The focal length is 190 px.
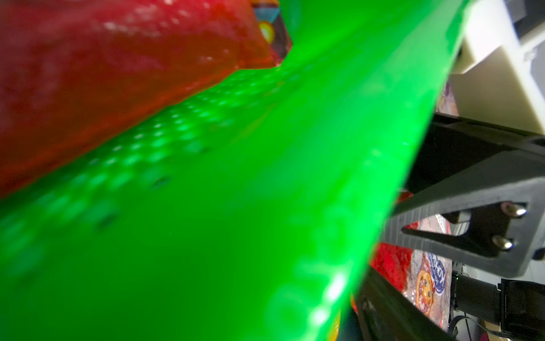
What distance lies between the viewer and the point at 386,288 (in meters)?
0.073

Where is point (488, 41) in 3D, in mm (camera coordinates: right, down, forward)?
(100, -53, 87)

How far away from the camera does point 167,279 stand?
2.04 inches

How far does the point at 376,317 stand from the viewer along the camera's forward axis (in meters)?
0.079

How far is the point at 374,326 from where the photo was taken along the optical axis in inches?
3.16

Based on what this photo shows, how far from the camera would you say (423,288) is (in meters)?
0.172

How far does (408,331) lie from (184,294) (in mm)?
68

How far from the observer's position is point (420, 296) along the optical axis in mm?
167

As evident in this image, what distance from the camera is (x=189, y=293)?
0.160 feet

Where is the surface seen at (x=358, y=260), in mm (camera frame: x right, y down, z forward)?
(24, 24, 52)

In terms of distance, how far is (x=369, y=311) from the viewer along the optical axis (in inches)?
3.25

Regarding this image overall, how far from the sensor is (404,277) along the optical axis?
15.9cm

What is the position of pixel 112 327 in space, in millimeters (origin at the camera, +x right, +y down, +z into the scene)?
(-33, 32, 40)
